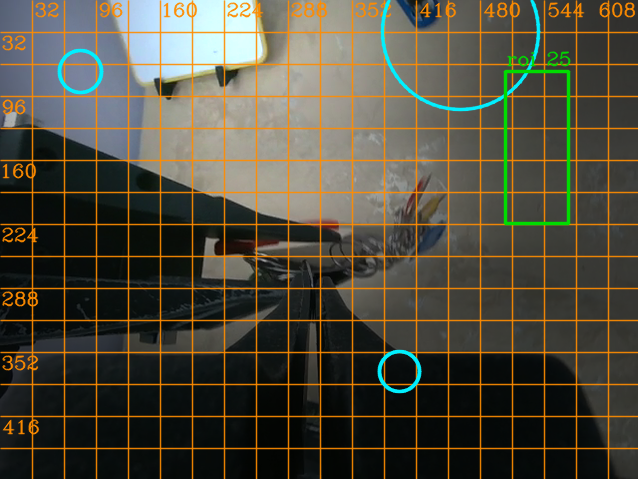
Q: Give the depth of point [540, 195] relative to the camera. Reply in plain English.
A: Roughly 402 millimetres.
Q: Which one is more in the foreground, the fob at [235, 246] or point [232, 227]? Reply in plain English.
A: Looks like point [232, 227].
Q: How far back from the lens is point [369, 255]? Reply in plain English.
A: Its depth is about 194 millimetres.
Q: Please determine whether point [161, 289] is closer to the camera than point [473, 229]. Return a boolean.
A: true
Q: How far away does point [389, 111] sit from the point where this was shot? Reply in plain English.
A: Point [389, 111] sits about 495 millimetres away.
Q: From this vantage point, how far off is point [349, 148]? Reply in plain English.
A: About 519 millimetres.
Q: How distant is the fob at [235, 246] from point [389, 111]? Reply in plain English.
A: Roughly 371 millimetres.
